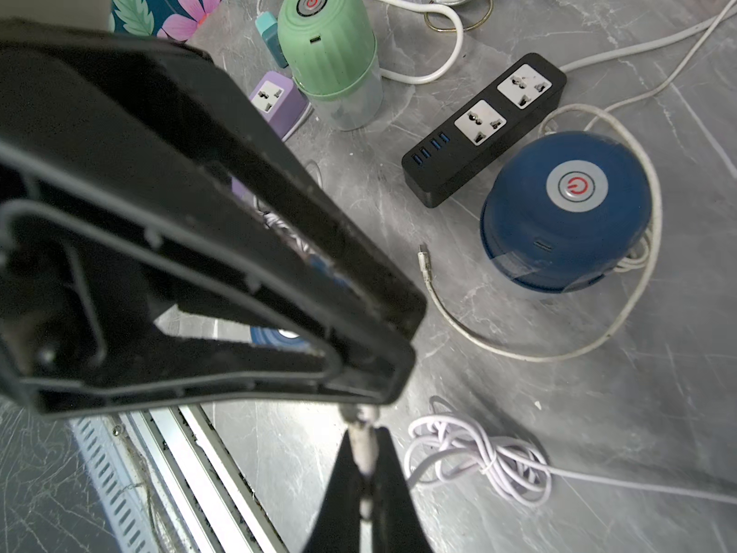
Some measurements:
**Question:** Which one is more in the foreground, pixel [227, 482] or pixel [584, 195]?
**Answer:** pixel [584, 195]

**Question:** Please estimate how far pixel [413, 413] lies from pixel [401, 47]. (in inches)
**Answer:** 14.9 inches

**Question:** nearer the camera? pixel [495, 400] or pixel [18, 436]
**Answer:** pixel [495, 400]

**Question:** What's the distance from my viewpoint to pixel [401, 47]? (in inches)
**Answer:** 14.5 inches

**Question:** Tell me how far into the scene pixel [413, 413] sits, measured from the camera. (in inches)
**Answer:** 10.7 inches

